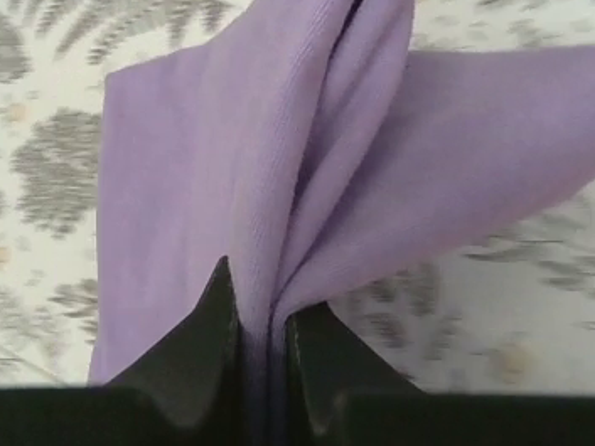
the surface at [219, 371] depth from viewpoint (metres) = 0.085
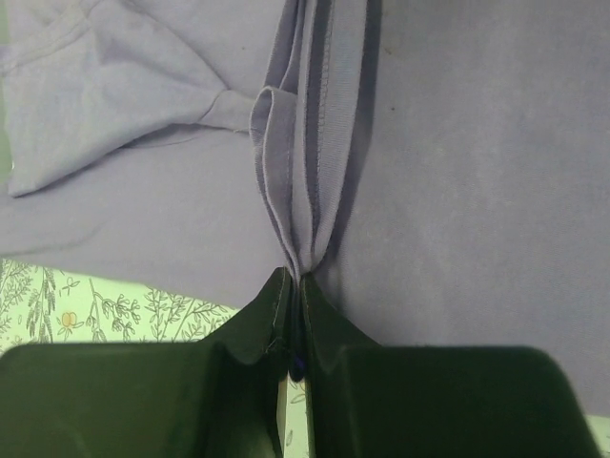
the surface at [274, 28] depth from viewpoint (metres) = 0.198
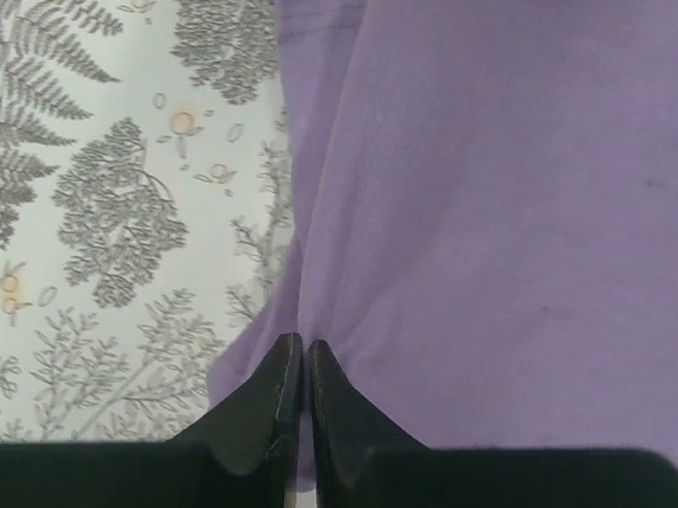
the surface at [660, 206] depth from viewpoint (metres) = 0.193
